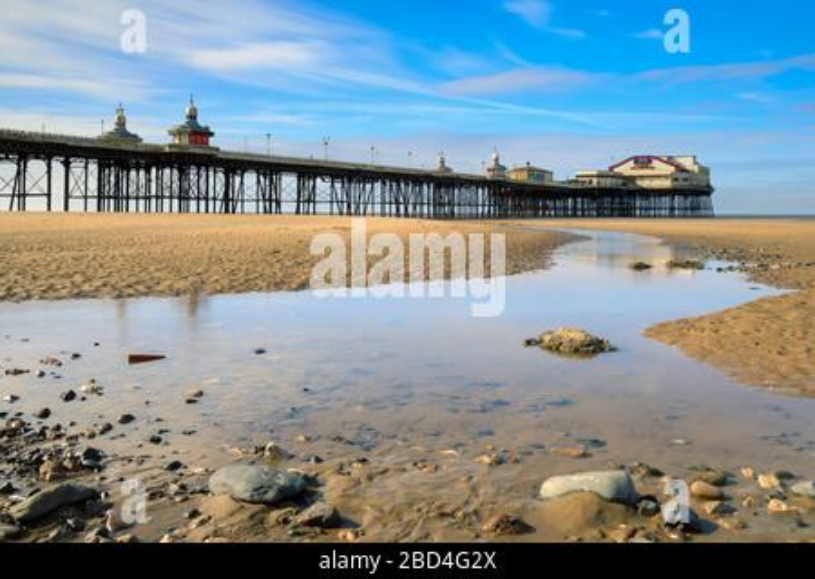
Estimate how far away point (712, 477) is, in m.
4.773
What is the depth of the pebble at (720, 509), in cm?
428.1
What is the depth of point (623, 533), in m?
3.963
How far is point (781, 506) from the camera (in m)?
4.266
